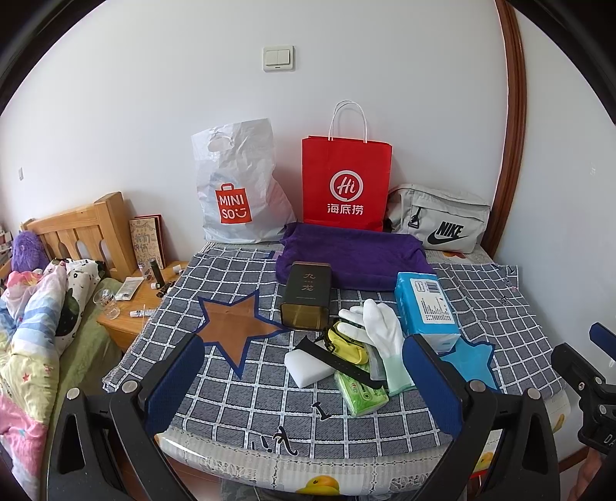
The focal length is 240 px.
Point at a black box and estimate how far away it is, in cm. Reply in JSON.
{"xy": [304, 308], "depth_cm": 36.9}
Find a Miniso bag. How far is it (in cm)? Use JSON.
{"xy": [246, 207], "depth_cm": 53.2}
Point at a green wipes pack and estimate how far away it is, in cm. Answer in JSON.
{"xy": [362, 399], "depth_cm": 27.0}
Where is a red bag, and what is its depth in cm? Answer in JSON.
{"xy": [345, 174], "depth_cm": 55.4}
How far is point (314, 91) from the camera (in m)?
0.527
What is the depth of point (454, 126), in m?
0.536
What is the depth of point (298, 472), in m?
0.209
